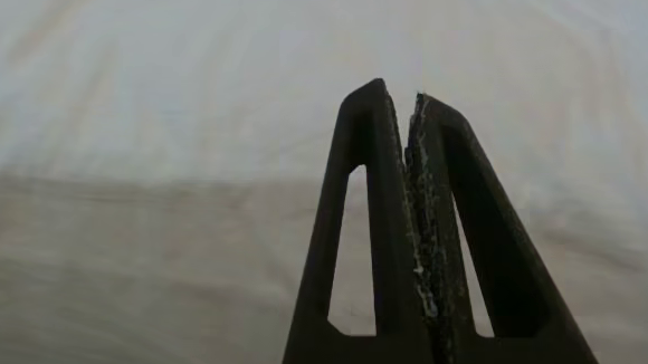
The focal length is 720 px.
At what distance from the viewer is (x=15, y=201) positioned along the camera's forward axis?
361 mm

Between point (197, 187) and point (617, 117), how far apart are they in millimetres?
202

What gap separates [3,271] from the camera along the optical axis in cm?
38.7

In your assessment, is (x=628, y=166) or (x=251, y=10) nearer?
(x=628, y=166)

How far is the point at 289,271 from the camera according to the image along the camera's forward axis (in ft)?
1.171

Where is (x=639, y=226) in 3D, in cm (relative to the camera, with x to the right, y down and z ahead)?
(14.0, 1.9, 31.8)

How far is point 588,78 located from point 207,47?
193mm

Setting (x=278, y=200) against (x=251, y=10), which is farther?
(x=251, y=10)

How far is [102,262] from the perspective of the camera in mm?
372

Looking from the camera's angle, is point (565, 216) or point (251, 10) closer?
point (565, 216)

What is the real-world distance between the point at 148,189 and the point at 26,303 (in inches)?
4.40

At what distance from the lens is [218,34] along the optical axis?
0.380 meters

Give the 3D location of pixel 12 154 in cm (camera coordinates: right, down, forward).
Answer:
(-15.0, -1.4, 35.3)

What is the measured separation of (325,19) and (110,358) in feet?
0.741

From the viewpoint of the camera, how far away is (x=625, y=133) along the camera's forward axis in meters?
0.333

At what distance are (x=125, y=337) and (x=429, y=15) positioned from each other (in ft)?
0.792

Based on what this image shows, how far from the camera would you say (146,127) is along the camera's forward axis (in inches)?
13.88

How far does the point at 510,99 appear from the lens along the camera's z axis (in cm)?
34.5

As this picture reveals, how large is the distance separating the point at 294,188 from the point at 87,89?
4.61 inches

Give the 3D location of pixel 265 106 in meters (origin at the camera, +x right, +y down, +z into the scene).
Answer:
(-0.029, -0.037, 0.352)

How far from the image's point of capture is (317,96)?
35.2 centimetres
